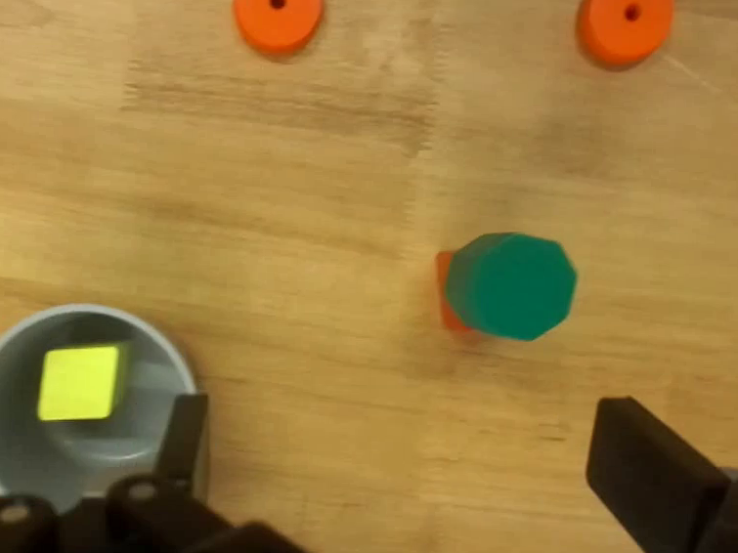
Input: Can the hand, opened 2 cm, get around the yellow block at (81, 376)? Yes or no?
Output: No
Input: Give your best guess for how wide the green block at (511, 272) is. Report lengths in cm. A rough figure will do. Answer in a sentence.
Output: A grasp on the green block at (511, 272) requires a jaw opening of about 5 cm.
